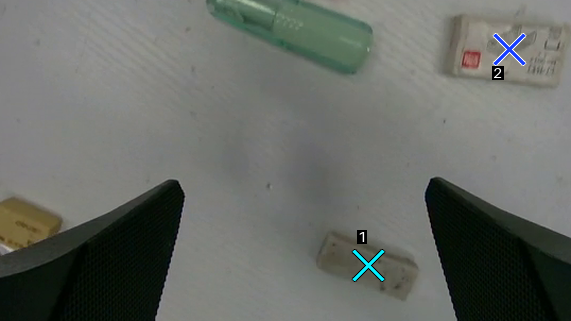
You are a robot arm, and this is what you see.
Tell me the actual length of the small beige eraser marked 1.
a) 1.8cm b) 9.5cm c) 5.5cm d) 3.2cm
c)
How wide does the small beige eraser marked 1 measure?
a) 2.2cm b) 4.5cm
a)
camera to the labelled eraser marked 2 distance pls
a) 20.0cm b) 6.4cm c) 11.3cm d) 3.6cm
a)
